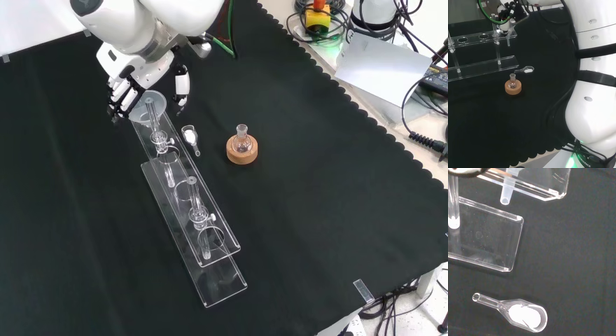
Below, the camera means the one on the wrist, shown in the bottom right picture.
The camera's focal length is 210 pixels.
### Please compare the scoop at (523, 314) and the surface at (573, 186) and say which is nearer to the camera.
scoop at (523, 314)

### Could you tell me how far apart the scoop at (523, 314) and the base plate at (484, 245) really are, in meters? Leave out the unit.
0.118

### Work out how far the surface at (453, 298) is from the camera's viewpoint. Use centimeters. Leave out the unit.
28.8

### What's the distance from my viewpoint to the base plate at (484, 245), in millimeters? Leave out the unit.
324

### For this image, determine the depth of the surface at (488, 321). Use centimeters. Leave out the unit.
29.2

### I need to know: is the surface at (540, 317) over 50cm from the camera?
no

